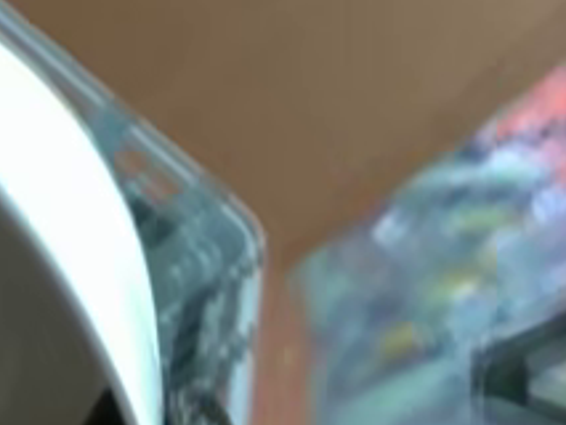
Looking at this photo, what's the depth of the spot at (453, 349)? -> 0.981 meters
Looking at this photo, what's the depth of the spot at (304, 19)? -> 0.782 meters
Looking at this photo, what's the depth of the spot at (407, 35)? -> 0.788 meters
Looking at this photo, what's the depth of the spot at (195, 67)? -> 0.810 meters
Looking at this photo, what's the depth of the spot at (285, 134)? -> 0.843 meters
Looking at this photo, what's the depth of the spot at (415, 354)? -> 0.986 meters
